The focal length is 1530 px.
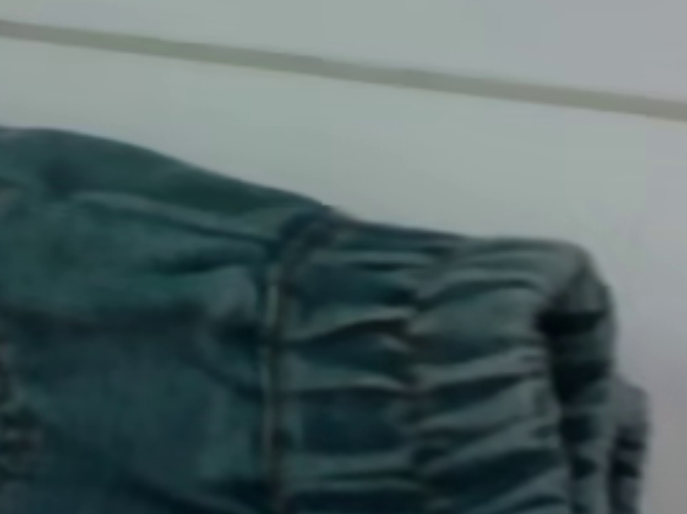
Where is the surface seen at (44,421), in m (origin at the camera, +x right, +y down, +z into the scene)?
(-0.048, 0.027, 0.246)

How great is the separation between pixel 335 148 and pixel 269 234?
84 millimetres

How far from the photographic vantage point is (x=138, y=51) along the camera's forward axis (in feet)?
1.107

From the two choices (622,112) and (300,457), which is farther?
(622,112)

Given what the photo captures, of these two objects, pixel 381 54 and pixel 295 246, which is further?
pixel 381 54

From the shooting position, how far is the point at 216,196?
0.247 meters

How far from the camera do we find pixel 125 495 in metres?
0.233

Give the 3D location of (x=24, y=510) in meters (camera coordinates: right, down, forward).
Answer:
(-0.050, 0.040, 0.238)

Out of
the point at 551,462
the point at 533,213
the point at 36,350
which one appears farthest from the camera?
the point at 533,213

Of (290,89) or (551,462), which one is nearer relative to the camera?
(551,462)

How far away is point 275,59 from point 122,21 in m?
0.038

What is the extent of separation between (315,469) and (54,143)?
8.2 centimetres

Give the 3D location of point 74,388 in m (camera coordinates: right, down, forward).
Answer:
(-0.043, 0.021, 0.242)

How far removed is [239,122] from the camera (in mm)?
323

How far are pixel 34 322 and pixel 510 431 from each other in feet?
0.264

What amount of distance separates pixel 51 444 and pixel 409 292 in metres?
0.067

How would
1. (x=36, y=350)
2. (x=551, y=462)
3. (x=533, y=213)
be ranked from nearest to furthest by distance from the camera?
(x=551, y=462), (x=36, y=350), (x=533, y=213)

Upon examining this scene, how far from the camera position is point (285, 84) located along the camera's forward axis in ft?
1.078

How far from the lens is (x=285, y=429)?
8.73 inches

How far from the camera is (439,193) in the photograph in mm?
309

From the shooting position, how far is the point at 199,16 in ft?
1.123

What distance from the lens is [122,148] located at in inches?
10.32

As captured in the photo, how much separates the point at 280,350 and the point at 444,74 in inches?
4.66
